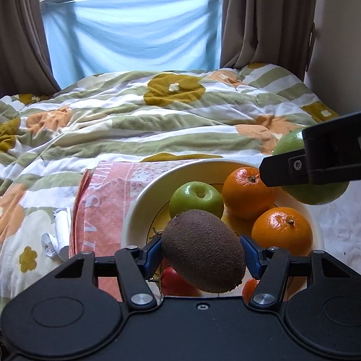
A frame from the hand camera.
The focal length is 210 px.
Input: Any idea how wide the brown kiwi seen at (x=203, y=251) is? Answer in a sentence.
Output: Width-wise, the brown kiwi seen at (x=203, y=251) comes in at 60 mm.
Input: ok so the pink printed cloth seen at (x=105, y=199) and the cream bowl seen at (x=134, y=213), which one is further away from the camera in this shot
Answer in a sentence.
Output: Measured from the camera, the farther of the pink printed cloth seen at (x=105, y=199) and the cream bowl seen at (x=134, y=213) is the pink printed cloth.
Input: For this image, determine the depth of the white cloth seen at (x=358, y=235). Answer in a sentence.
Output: The image puts the white cloth seen at (x=358, y=235) at a depth of 223 mm.
